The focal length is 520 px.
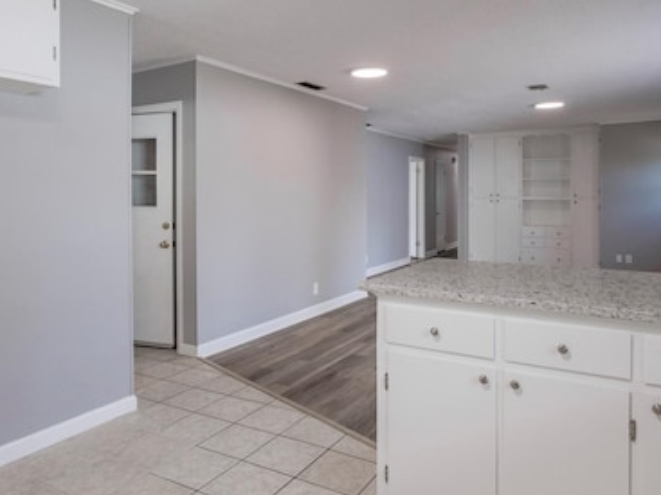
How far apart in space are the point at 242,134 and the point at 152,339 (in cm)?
190

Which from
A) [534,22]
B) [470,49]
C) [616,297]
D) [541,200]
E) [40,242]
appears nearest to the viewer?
[616,297]

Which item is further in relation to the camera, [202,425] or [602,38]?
[602,38]

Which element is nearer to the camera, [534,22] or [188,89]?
[534,22]

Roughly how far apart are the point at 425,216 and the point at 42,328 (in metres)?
8.02

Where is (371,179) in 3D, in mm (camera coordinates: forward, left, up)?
(7802, -618, 1059)

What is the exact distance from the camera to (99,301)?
9.42 feet

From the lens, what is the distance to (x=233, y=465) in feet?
8.39

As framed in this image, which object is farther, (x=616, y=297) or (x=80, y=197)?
(x=80, y=197)

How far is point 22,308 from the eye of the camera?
2492 mm

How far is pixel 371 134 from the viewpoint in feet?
26.1

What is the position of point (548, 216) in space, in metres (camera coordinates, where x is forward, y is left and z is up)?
(8.54, -3.52, 0.53)

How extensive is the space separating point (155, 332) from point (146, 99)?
77.0 inches

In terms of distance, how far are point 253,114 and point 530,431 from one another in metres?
3.43

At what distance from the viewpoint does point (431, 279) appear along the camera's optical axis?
214 cm

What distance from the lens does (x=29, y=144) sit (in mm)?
2449

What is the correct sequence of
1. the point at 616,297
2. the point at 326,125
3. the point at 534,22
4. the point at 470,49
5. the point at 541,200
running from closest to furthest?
1. the point at 616,297
2. the point at 534,22
3. the point at 470,49
4. the point at 326,125
5. the point at 541,200

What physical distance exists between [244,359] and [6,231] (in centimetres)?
216

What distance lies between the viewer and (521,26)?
320 centimetres

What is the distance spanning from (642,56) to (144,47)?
149 inches

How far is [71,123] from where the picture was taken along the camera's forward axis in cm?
263

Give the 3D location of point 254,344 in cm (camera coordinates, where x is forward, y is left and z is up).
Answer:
(450, 66, -82)

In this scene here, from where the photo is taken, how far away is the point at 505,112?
6.63 m
